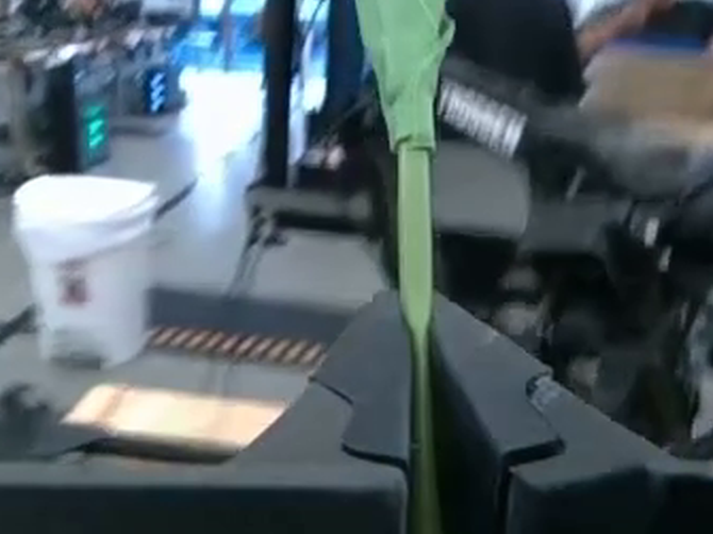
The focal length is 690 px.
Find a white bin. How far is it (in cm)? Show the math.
Position in the image: (79, 215)
Edge pixels: (75, 358), (86, 178)
Size in the image = √((86 − 75)² + (358 − 178)²) = 180 px
True size ≈ 67.9 cm
Distance = focal length × true size ÷ size in the image = 690 × 67.9 ÷ 180 = 260.3 cm
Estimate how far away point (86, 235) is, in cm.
239.4
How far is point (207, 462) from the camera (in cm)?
69.7
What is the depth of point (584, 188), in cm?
42.3
